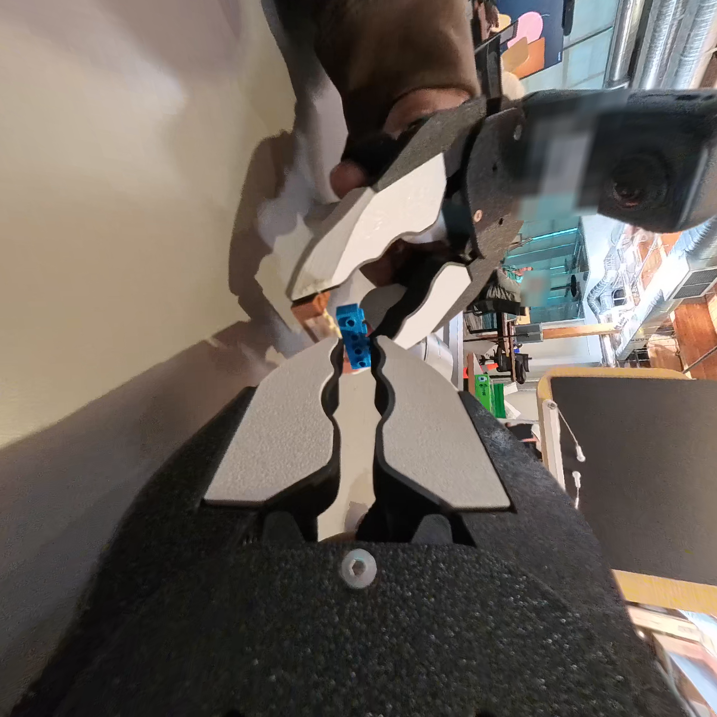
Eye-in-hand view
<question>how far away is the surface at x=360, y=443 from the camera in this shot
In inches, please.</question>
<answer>9.8 inches</answer>
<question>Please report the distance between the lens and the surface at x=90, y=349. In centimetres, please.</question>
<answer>9.7 centimetres</answer>
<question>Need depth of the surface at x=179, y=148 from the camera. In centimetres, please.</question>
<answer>12.8 centimetres</answer>
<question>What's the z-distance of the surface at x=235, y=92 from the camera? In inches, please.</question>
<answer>6.2 inches</answer>
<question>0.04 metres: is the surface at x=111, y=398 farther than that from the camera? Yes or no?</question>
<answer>Yes</answer>
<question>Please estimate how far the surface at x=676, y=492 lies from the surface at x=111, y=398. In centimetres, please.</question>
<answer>68.0 centimetres</answer>
